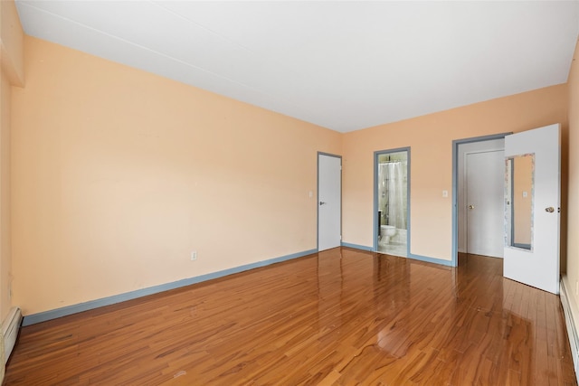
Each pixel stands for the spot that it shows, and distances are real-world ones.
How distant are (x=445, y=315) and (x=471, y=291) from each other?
2.95 feet

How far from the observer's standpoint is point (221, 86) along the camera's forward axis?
3287 millimetres

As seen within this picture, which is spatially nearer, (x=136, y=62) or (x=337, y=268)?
(x=136, y=62)

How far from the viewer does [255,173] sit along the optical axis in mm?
4004

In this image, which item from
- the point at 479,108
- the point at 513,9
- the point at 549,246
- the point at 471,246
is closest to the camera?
the point at 513,9

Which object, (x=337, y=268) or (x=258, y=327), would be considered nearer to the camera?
(x=258, y=327)

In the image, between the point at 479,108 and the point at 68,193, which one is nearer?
the point at 68,193

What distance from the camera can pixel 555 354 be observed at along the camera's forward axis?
182 cm

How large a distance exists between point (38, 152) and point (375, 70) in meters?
3.52

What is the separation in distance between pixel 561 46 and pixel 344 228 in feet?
13.6

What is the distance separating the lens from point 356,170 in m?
5.39

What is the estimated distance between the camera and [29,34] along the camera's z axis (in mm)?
2227

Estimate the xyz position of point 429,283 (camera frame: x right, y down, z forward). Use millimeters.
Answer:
(1878, 1215, 3285)

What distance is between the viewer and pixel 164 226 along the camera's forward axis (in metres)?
3.01

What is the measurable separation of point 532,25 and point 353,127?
10.4 feet

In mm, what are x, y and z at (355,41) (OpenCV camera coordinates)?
(621, -1420, 2285)

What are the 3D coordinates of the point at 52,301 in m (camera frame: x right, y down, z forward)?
(-2.24, 1.03, 2.32)

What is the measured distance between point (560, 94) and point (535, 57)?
1.13 m

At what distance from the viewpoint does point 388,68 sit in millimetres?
2773

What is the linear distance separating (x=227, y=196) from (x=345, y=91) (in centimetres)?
226

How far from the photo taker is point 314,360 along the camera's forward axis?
5.80 ft

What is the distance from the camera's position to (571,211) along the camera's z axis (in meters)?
2.57

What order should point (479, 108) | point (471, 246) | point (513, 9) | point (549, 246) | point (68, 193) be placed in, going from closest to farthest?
point (513, 9) < point (68, 193) < point (549, 246) < point (479, 108) < point (471, 246)
